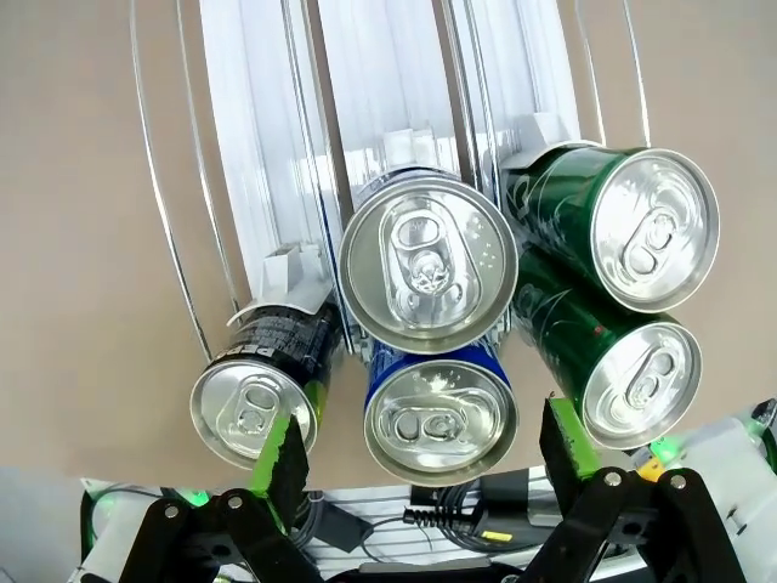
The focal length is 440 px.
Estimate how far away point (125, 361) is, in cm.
30.0
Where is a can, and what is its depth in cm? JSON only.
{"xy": [427, 267], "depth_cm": 12.4}
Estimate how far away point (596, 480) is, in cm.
9.1
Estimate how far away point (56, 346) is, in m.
0.299
